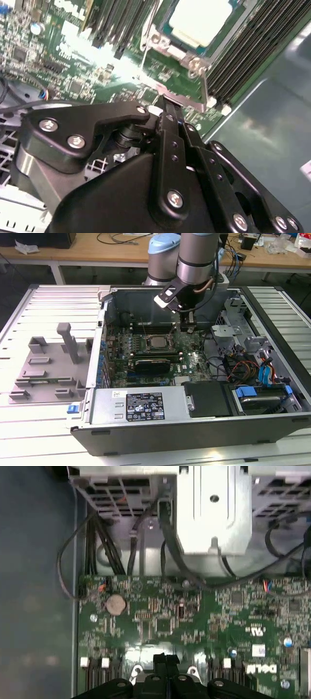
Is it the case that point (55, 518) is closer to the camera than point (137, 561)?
yes

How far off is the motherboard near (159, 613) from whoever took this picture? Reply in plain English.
I'd say 8.5 inches.

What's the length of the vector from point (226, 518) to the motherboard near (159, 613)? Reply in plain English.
4.6 inches

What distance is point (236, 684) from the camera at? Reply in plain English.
Around 4.2 inches.

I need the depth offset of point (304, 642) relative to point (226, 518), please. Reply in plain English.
The gap is 3.0 inches.

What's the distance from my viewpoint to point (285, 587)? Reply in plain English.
8.4 inches, roughly.

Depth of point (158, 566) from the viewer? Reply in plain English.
Roughly 9.1 inches.

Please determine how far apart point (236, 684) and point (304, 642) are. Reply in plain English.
Roughly 6.0 inches in a straight line.

